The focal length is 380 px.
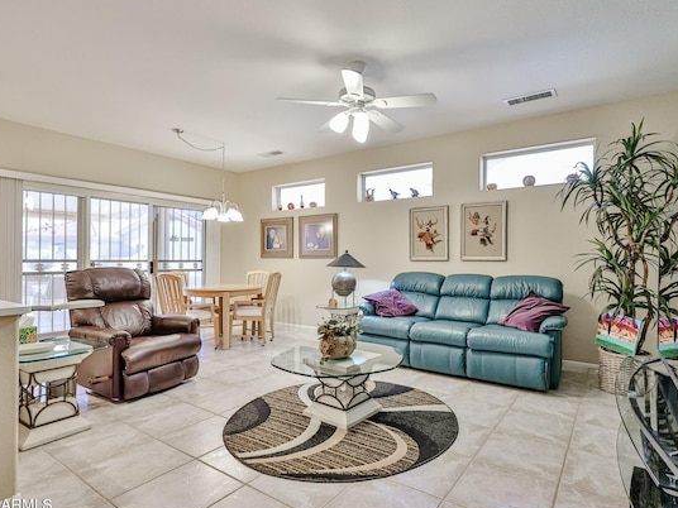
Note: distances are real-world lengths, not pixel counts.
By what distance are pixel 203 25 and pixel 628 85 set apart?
3648 millimetres

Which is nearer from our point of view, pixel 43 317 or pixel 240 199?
pixel 43 317

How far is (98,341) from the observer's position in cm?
311

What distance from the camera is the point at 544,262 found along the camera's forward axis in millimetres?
4105

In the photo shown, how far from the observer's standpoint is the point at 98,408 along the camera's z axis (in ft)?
10.2

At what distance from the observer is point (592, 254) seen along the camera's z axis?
3.81m

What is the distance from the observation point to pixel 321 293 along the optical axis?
19.9 feet

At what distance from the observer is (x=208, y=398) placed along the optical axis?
3.28m

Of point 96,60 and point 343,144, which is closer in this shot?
point 96,60

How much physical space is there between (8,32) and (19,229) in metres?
2.73

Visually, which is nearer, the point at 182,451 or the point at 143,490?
the point at 143,490

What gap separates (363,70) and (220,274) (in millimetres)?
5107

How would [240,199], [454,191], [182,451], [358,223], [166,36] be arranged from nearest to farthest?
[182,451], [166,36], [454,191], [358,223], [240,199]

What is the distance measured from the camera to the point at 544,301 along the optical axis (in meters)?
3.60

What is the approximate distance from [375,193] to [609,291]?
10.7 feet

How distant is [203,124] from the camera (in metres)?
4.75

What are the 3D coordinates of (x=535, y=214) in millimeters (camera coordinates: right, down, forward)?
(2228, -449, 4170)

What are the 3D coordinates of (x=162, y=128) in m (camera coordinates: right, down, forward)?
(-2.16, -1.55, 4.90)

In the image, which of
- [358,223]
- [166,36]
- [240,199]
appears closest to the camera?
[166,36]

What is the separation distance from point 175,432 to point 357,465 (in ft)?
4.30

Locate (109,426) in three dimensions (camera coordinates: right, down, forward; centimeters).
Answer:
(-159, 121, 277)

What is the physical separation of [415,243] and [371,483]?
11.5 feet

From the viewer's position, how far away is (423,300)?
14.9 feet
